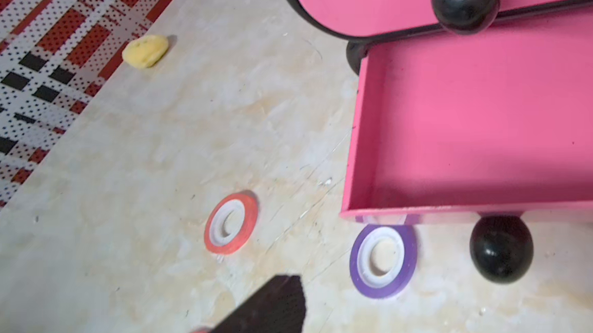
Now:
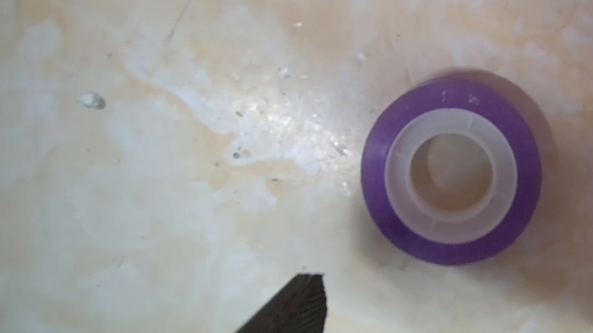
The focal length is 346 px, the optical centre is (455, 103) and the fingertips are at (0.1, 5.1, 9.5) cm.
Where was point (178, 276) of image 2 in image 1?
out of view
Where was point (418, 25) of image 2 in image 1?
[406, 329]
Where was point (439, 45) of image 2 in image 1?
out of view
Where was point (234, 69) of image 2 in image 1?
out of view
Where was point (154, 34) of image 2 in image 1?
out of view
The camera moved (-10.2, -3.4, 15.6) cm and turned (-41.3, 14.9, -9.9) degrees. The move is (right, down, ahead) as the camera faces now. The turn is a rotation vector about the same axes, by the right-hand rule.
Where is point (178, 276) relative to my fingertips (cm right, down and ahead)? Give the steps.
Same point in image 1: out of view, so can't triangulate
Estimated depth ≈ 12.3 cm
Right of the camera ≈ -9.9 cm
Down from the camera ≈ 5.8 cm
From the fingertips = (right, down, depth) - fingertips = (-9.9, 5.8, 12.3) - (0.1, 5.1, 9.5) = (-10.0, 0.7, 2.8) cm
Between the fingers? no
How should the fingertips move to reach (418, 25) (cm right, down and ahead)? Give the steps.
Same point in image 1: (406, 329)
Lens distortion: small
With the camera's turn undone = (406, 329) rotated by (41.3, -14.9, 9.9) degrees = (306, 40)
Parallax in x = 306 - 418 = -112 px
Pixels from centre = 306 - 455 = -149 px
Depth = (focal length · move right - pixels from centre · move ahead) / parallax = (346 · (-10.2) - (-149) · 15.6) / (-112) = (-3529.2 - (-2324.4)) / (-112) = -1204.8 / (-112) = 10.8 cm
Right of the camera = (x - centre x) · depth / focal length = (418 - 455) · 10.8 / 346 = -1.2 cm
Down from the camera = (y - centre y) · depth / focal length = (25 - 103) · 10.8 / 346 = -2.4 cm
From the fingertips = (right, down, depth) - fingertips = (-1.2, -2.4, 10.8) - (0.1, 5.1, 9.5) = (-1.3, -7.5, 1.3) cm
Between the fingers? no
